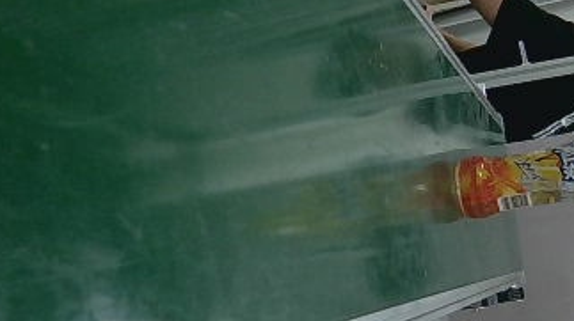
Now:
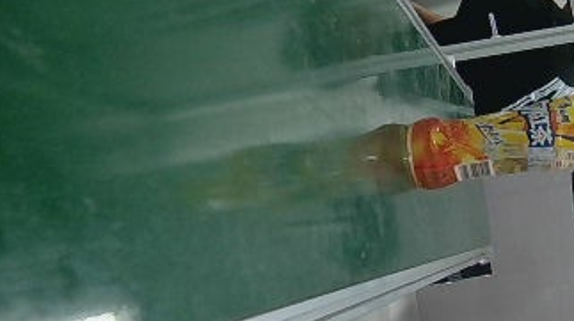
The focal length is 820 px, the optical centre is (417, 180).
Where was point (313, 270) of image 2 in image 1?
[353, 292]
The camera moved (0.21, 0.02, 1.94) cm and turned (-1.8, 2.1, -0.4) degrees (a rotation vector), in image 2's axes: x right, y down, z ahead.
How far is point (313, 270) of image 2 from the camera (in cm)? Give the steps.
Match in image 1: (353, 292)
Lens distortion: small
Without the rotation = (353, 292) rotated by (1.8, -2.1, 0.4) degrees = (322, 266)
Disparity in x = 322 - 313 = 9 px, too small to triangulate
Depth by eye ≈ 40.5 cm
